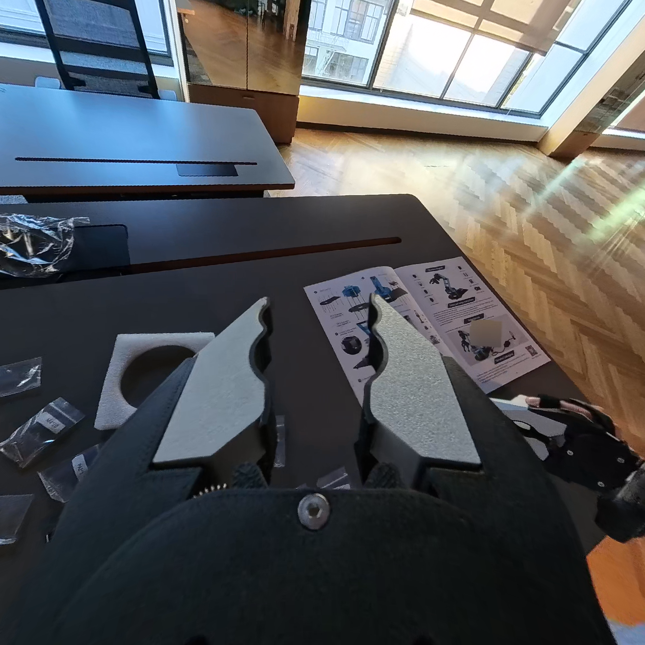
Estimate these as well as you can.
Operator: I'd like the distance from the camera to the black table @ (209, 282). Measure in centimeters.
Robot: 44.2 centimeters
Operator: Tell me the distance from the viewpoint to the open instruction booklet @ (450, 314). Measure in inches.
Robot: 21.0 inches
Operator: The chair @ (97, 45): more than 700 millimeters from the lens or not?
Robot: yes
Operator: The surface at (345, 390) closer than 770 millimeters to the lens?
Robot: yes
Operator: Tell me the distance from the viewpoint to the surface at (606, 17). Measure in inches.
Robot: 146.6 inches
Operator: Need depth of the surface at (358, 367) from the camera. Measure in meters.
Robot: 0.423 meters
